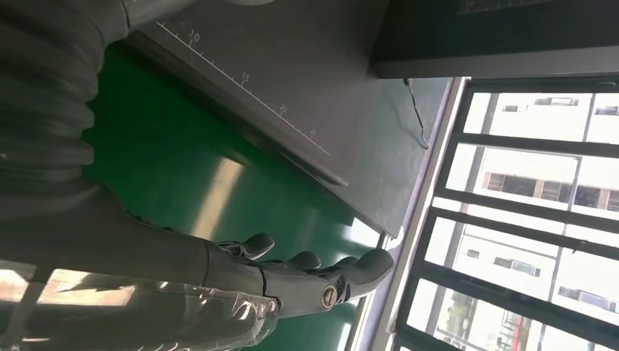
Can you measure the spot at (195, 122) to the spot at (485, 292)?
a) 268 centimeters
b) 168 centimeters
c) 428 centimeters
a) 268 centimeters
Please report the distance between the lens and the spot at (269, 112).
a) 14 centimeters
b) 28 centimeters
b) 28 centimeters
Between the spot at (195, 122) and the spot at (475, 306), what's closest to the camera?
a) the spot at (475, 306)
b) the spot at (195, 122)
b) the spot at (195, 122)
What is the depth value of the spot at (485, 292)?
a) 161 centimeters
b) 236 centimeters
b) 236 centimeters
Find the distance between the spot at (488, 308) and the camera.
a) 507 centimeters
b) 233 centimeters
c) 1102 centimeters
b) 233 centimeters
Which one is deeper in the image, the spot at (347, 161) or the spot at (457, 141)?
a) the spot at (457, 141)
b) the spot at (347, 161)
a) the spot at (457, 141)
